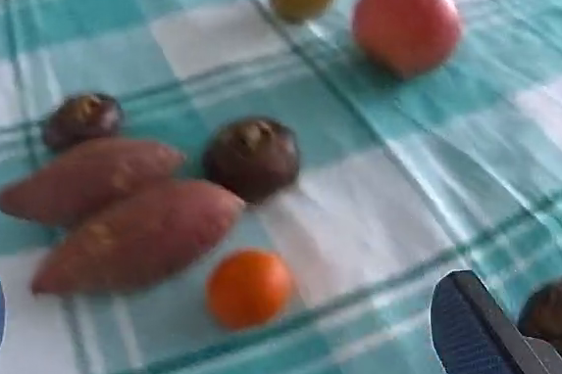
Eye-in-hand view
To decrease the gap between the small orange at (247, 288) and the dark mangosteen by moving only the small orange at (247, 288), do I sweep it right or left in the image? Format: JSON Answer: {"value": "left"}
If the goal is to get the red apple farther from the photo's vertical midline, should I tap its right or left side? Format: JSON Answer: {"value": "left"}
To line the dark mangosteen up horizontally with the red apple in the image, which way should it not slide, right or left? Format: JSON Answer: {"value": "left"}
